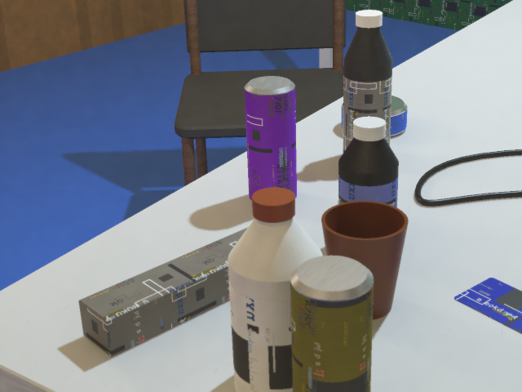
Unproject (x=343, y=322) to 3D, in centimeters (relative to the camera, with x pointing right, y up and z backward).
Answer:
(5.1, -7.8, -54.4)

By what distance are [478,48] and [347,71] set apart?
0.547 metres

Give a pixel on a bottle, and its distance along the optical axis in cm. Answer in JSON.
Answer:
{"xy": [367, 75], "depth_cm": 98.7}

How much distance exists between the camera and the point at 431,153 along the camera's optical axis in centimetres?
107.0

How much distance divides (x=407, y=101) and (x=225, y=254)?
547 millimetres

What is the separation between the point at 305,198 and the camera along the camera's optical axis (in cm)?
96.8

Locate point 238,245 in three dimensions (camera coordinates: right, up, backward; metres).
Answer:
(-0.016, -0.035, -0.619)

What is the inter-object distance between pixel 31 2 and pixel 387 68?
3316mm

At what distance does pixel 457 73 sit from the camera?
134.8cm

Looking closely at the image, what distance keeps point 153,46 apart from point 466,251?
3594 millimetres

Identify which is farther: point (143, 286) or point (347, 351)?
point (143, 286)

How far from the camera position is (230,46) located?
7.580ft

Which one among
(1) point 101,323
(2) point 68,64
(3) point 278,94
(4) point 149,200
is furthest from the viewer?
(2) point 68,64

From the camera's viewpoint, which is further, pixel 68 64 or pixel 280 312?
pixel 68 64

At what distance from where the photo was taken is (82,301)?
72.1cm

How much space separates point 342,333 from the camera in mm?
547

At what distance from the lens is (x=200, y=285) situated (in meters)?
0.752

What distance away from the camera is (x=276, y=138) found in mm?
910
